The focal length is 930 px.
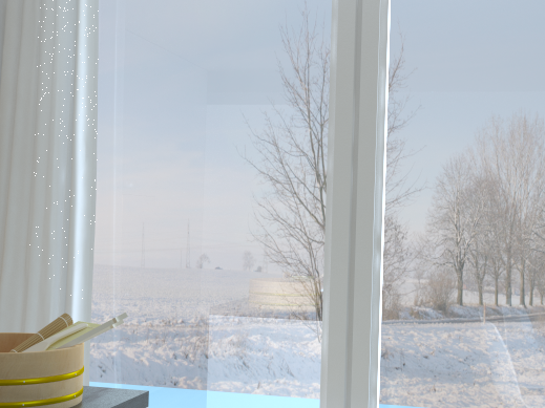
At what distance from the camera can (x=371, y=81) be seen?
336 cm

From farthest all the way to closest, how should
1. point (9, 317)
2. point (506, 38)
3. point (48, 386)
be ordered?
point (9, 317)
point (506, 38)
point (48, 386)

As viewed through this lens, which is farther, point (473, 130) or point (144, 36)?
point (144, 36)

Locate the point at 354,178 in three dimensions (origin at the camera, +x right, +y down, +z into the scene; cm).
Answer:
(30, -9, 342)

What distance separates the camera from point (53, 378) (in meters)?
2.10

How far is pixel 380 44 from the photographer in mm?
3369

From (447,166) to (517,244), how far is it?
37 centimetres

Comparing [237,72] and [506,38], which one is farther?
[237,72]

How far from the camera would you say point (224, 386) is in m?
3.50

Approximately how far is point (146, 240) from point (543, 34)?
5.43 feet

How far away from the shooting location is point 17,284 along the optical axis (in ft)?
11.5

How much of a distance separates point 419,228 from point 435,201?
110 millimetres

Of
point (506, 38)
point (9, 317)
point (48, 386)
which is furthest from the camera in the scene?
point (9, 317)

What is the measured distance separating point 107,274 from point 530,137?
1.68 meters

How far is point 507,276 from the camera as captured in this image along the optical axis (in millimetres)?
3246

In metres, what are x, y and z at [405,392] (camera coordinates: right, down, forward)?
(0.48, 0.68, 3.33)

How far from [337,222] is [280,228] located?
225 millimetres

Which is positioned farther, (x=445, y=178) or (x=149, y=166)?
(x=149, y=166)

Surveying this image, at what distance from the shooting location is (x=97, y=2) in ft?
11.6

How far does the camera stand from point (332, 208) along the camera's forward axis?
3382 millimetres

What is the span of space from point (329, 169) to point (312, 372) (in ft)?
2.47

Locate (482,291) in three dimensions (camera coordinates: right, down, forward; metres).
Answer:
(0.74, 0.31, 3.27)

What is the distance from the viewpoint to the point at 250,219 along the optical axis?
3.49 m
